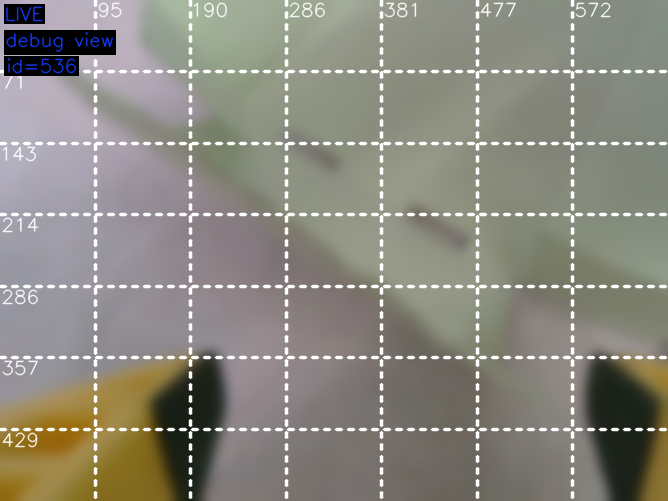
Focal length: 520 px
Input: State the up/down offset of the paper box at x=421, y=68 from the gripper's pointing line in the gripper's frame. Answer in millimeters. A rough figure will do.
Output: Move 30 mm up.
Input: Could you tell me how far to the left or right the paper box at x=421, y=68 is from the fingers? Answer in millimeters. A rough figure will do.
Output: I'd say 7 mm right.
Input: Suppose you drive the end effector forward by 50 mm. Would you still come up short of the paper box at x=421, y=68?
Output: yes
